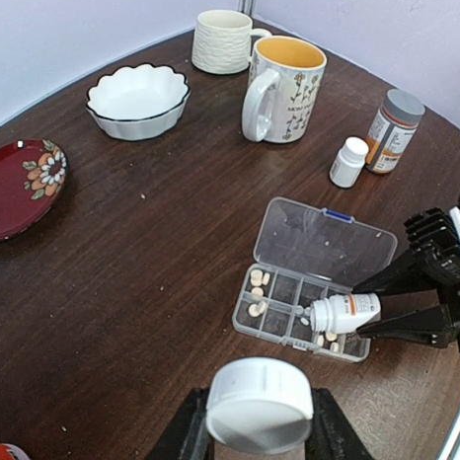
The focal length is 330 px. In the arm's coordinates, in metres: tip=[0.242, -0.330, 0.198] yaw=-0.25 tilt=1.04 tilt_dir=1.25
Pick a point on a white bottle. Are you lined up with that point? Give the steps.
White bottle: pixel (346, 168)
Spot straight below the gripper: (259, 405)
Gap right in the picture: about 0.122 m
Gap up in the picture: about 0.271 m
Picture right, in the arm's axes = (cos(yaw), sin(yaw)) = (cos(-0.25), sin(-0.25)) = (0.969, -0.247)
Picture up, in the arm's axes = (-sin(yaw), cos(yaw)) = (0.247, 0.969)
Move = gap right * picture right + gap up * picture up = 0.122 * (0.969, -0.247) + 0.271 * (0.247, 0.969) = (0.185, 0.232) m
Goal = tip + move = (0.242, -0.330) + (0.185, 0.232) = (0.427, -0.098) m
Distance to move = sqrt(0.185^2 + 0.232^2) = 0.297 m
Lined up (within 0.02 m)? 0.297 >= 0.02, so no
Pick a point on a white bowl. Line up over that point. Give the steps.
White bowl: pixel (135, 104)
Spot straight below the gripper: (259, 405)
Gap right in the picture: about -0.158 m
Gap up in the picture: about 0.384 m
Picture right, in the arm's axes = (cos(yaw), sin(yaw)) = (cos(-0.25), sin(-0.25)) = (0.969, -0.247)
Picture up, in the arm's axes = (-sin(yaw), cos(yaw)) = (0.247, 0.969)
Move = gap right * picture right + gap up * picture up = -0.158 * (0.969, -0.247) + 0.384 * (0.247, 0.969) = (-0.058, 0.411) m
Goal = tip + move = (0.242, -0.330) + (-0.058, 0.411) = (0.184, 0.081) m
Distance to move = sqrt((-0.058)^2 + 0.411^2) = 0.415 m
Lined up before the move (within 0.02 m)? 0.415 >= 0.02, so no
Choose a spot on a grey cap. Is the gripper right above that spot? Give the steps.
Grey cap: pixel (401, 104)
Spot straight below the gripper: (259, 405)
Gap right in the picture: about 0.175 m
Gap up in the picture: about 0.313 m
Picture right, in the arm's axes = (cos(yaw), sin(yaw)) = (cos(-0.25), sin(-0.25)) = (0.969, -0.247)
Picture up, in the arm's axes = (-sin(yaw), cos(yaw)) = (0.247, 0.969)
Move = gap right * picture right + gap up * picture up = 0.175 * (0.969, -0.247) + 0.313 * (0.247, 0.969) = (0.247, 0.260) m
Goal = tip + move = (0.242, -0.330) + (0.247, 0.260) = (0.489, -0.070) m
Distance to move = sqrt(0.247^2 + 0.260^2) = 0.359 m
Lined up (within 0.02 m)? 0.359 >= 0.02, so no
